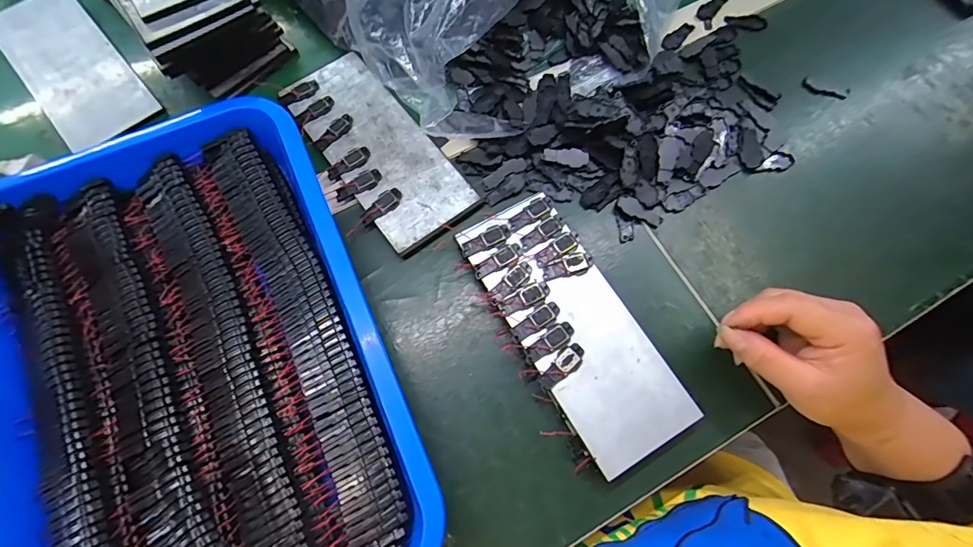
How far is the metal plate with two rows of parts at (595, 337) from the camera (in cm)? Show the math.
Edges: (490, 215), (655, 449)
True span ~ 20.9 cm
Span in pixels = sqrt((655 - 490)**2 + (449 - 215)**2) = 286 px
Focal length ~ 460 px
Distance from the camera = focal length * true span / span in pixels = 460 * 20.9 / 286 = 33.6 cm
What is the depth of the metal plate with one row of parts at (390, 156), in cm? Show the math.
Edges: (304, 76), (439, 231)
True span ~ 17.2 cm
Span in pixels = sqrt((439 - 304)**2 + (231 - 76)**2) = 206 px
Distance from the camera = focal length * true span / span in pixels = 460 * 17.2 / 206 = 38.4 cm
